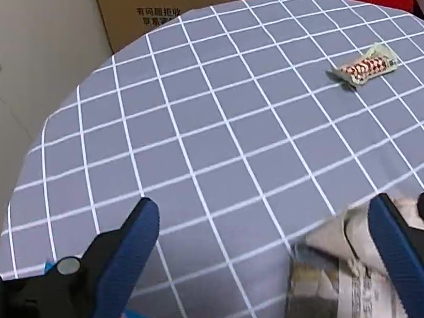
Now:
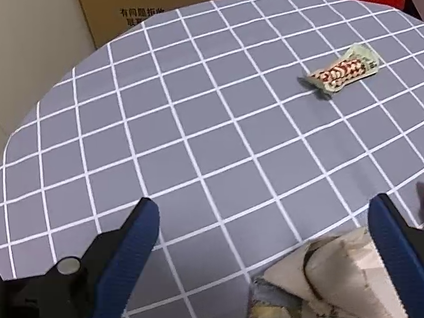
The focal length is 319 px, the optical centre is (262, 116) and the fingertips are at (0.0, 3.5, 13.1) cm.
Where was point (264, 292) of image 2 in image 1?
[305, 257]
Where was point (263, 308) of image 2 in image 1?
[304, 271]
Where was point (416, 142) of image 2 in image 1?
out of view
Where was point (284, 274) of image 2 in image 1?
[325, 236]
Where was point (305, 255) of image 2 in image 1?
[344, 220]
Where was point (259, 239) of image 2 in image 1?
[297, 210]
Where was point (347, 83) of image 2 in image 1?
[370, 77]
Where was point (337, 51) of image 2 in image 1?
[360, 50]
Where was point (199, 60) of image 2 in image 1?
[236, 52]
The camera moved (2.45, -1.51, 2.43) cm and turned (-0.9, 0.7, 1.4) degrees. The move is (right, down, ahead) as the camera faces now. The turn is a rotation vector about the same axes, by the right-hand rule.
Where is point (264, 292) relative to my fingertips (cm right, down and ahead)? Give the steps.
In image 1: (305, 257)
Lens distortion: too large to triangulate
Depth: about 15.6 cm
Right of the camera: about 0.1 cm
Down from the camera: about 9.7 cm
Offset = (right, down, depth) - fingertips = (0.1, 9.7, 15.6) - (0.0, 3.5, 13.1) = (0.1, 6.2, 2.5) cm
Is that point where the fingertips would close? no
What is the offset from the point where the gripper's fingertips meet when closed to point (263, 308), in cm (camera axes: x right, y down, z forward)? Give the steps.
In image 1: (304, 271)
Lens distortion: too large to triangulate
Depth: about 15.0 cm
Right of the camera: about 0.1 cm
Down from the camera: about 10.4 cm
Offset = (right, down, depth) - fingertips = (0.1, 10.4, 15.0) - (0.0, 3.5, 13.1) = (0.1, 6.9, 1.9) cm
Is that point where the fingertips would close? no
